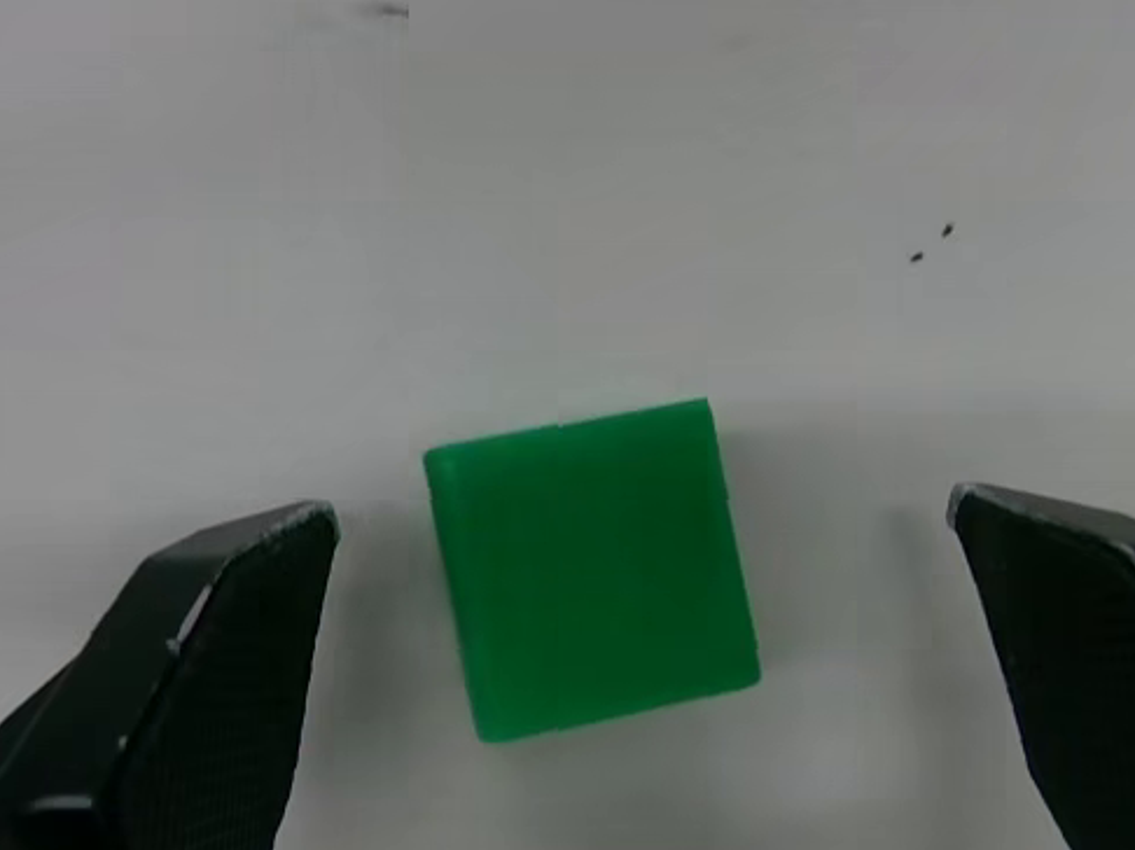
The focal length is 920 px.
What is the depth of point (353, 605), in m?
0.102
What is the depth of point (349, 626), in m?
0.101
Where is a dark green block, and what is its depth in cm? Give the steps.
Pixel: (587, 568)
Edge pixels: (565, 426), (622, 714)
Size in pixels = √((622 - 565)² + (714 - 426)²) = 294 px
Actual size ≈ 2.8 cm
Depth = focal length · actual size / size in pixels = 920 · 2.8 / 294 = 8.8 cm
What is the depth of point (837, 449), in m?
0.114
